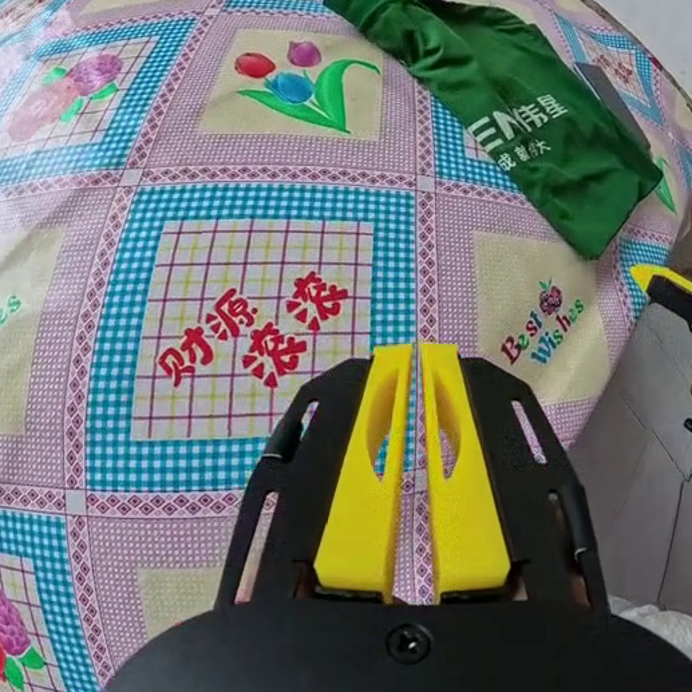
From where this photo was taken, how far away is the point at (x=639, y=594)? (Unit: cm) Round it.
112 cm
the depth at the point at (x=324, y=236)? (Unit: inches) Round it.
12 in
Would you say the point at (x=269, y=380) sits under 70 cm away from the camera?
yes
